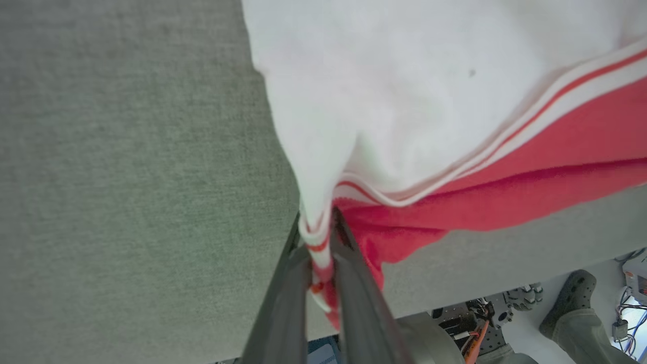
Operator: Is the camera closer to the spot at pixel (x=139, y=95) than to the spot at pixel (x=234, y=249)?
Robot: Yes
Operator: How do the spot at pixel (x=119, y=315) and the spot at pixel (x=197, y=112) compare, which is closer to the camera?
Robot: The spot at pixel (x=197, y=112)
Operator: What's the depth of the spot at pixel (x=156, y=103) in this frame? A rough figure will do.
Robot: 8 cm
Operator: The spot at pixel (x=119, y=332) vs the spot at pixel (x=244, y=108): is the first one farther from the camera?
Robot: Yes
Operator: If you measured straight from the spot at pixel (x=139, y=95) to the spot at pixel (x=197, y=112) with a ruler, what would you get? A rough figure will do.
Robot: 2 cm
